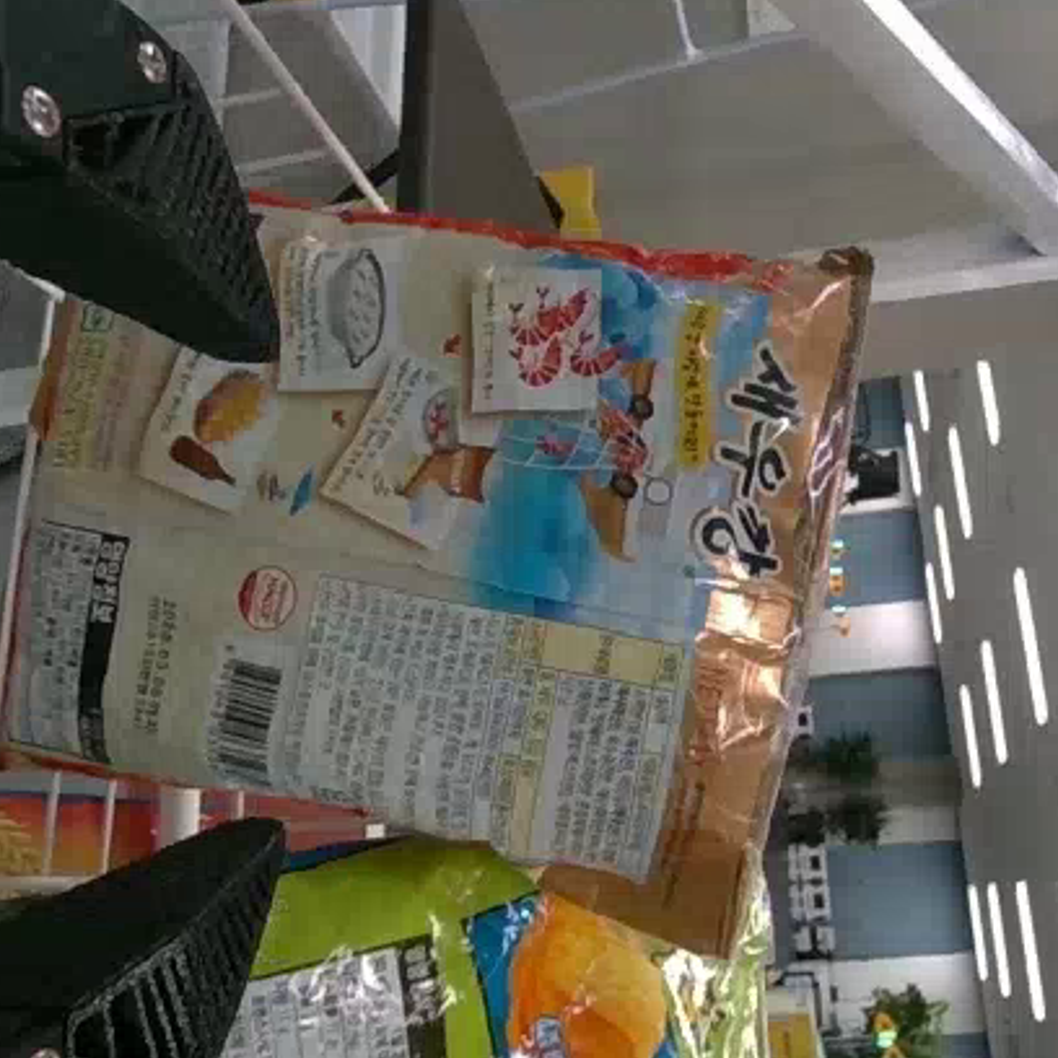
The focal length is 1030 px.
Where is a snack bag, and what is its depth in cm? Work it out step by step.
Pixel: (436, 605)
Opposite edges: (46, 444), (806, 608)
Size in pixels = sqrt((806 - 46)^2 + (608 - 444)^2) = 777 px
True size ≈ 19.1 cm
Distance from the camera = focal length * true size / size in pixels = 1030 * 19.1 / 777 = 25.3 cm
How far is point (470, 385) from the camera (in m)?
0.243
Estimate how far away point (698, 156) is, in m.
1.845
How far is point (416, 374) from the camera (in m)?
0.245
